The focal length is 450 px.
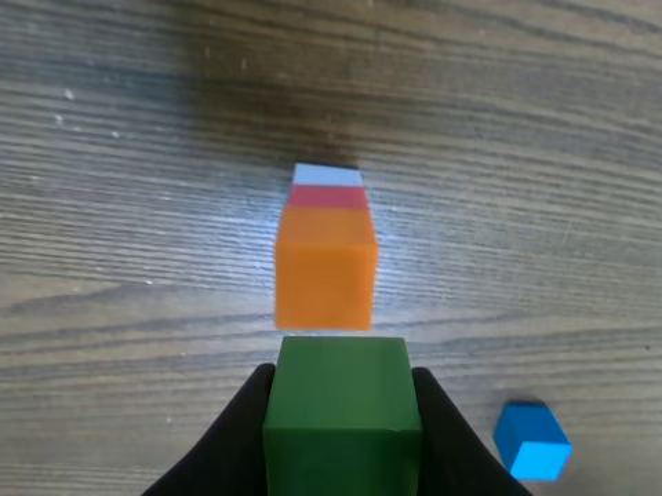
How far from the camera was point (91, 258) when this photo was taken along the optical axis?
196mm

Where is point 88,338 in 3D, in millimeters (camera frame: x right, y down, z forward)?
(-113, 42, 212)

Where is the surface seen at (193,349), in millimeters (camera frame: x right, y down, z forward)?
(-66, 49, 217)

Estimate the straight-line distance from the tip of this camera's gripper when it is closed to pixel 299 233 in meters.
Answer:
0.042

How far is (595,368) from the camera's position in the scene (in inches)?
9.02

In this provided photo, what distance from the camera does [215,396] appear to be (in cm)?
23.0

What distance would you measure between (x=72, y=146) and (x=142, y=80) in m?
0.039

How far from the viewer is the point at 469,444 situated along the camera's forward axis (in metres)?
0.070

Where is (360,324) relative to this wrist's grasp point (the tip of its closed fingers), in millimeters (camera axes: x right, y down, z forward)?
(6, -11, 22)

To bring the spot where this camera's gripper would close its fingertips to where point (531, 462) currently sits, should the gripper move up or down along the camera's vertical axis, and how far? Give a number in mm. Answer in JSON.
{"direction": "down", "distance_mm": 76}

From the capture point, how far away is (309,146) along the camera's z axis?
178 millimetres

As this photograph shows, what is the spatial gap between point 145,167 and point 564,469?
280 millimetres

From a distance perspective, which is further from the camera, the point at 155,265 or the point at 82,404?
the point at 82,404

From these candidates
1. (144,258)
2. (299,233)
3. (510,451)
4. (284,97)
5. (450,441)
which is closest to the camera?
(450,441)

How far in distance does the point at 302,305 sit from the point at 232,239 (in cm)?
8.4

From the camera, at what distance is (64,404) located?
0.753 ft

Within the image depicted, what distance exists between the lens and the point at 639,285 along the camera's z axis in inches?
8.21

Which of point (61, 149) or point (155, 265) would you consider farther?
point (155, 265)

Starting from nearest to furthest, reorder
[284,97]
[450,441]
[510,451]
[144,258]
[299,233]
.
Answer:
[450,441] < [299,233] < [284,97] < [144,258] < [510,451]

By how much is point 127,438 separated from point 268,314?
11.1 centimetres

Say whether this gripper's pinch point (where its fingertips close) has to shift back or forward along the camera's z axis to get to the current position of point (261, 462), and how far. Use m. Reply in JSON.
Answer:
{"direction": "back", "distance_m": 0.019}

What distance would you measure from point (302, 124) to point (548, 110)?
9.6 centimetres

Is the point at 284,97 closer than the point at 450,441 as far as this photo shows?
No

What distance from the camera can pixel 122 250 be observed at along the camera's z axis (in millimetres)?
194

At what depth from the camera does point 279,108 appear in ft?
0.563

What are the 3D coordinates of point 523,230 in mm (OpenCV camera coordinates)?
(84, -8, 195)

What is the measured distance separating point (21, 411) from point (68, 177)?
0.133 meters
